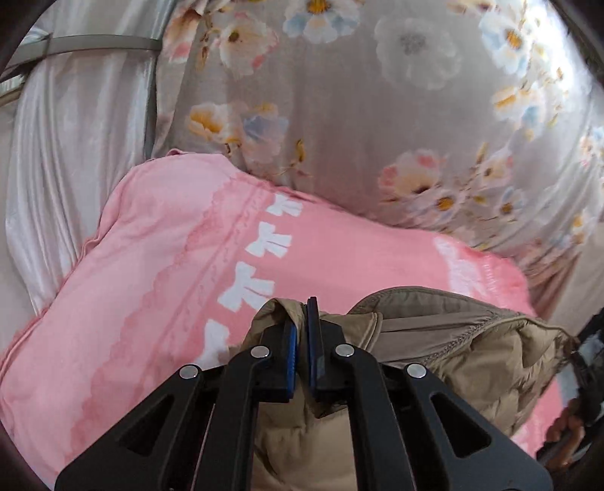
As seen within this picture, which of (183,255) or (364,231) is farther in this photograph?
(364,231)

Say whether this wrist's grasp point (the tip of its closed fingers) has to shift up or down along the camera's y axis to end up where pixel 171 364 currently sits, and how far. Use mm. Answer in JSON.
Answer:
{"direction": "down", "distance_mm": 139}

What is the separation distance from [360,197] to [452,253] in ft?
1.32

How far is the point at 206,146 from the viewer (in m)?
0.58

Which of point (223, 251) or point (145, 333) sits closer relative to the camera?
point (145, 333)

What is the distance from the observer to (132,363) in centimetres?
24.0

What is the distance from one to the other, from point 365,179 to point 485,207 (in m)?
0.48

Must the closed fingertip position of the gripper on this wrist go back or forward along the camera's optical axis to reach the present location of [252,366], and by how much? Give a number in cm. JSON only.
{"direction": "back", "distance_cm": 6.3}

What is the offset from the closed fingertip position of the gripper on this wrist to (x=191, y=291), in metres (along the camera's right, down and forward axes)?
(-0.200, 0.048, 0.249)

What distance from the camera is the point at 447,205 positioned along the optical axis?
64.1 cm

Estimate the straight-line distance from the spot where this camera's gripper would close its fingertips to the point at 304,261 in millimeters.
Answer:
393

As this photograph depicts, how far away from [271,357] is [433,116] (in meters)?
0.59

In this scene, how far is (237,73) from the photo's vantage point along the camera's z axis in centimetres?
43.0

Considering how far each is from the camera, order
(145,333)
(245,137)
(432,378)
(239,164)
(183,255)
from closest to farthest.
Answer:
(432,378) → (145,333) → (183,255) → (245,137) → (239,164)

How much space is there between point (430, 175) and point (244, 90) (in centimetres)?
53.4

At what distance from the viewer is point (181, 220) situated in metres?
0.45

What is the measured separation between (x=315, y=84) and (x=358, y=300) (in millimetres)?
492

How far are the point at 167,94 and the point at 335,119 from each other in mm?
413

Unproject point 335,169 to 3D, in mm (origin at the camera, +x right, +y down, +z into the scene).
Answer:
(89, -203, 601)

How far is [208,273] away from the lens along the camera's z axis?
0.42 m

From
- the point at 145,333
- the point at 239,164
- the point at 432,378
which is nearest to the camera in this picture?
the point at 432,378

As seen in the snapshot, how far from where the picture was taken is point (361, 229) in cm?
66.6

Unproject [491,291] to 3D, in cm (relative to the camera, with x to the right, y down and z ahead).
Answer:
(68.8, 17.0, 62.1)

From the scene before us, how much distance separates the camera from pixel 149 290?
349mm

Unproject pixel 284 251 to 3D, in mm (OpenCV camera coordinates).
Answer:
(-40, 15, 528)

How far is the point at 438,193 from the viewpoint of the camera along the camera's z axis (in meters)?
0.60

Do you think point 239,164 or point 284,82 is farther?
point 239,164
